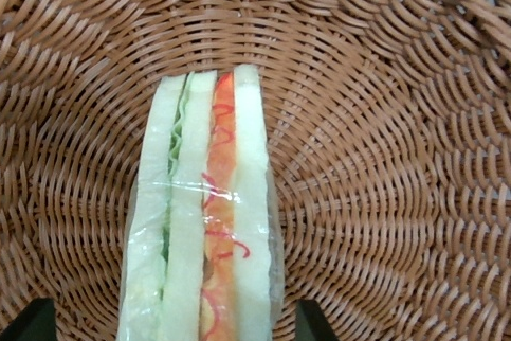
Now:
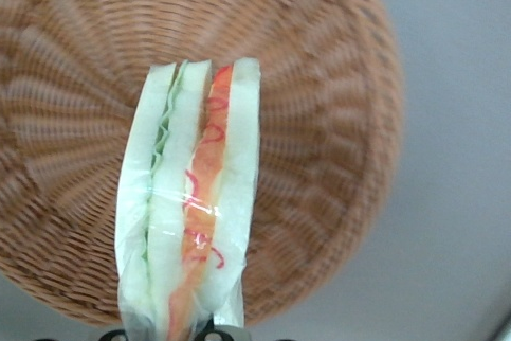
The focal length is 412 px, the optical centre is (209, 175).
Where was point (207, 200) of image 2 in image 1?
moved
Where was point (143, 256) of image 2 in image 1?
moved
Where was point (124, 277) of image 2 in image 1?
moved
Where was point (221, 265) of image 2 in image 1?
moved
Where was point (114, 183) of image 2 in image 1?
hidden
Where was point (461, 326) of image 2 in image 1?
out of view
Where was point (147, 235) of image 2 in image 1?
moved
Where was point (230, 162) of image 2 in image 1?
moved
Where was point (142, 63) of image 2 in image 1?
hidden
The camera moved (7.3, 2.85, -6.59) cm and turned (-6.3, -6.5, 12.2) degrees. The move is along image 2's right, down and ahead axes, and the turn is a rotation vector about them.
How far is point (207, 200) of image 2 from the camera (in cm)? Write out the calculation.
Match in image 1: it moved, so can't triangulate
Depth by eye ≈ 13.1 cm
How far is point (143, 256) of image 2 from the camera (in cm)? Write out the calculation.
Match in image 1: it moved, so can't triangulate
Depth by eye ≈ 12.8 cm
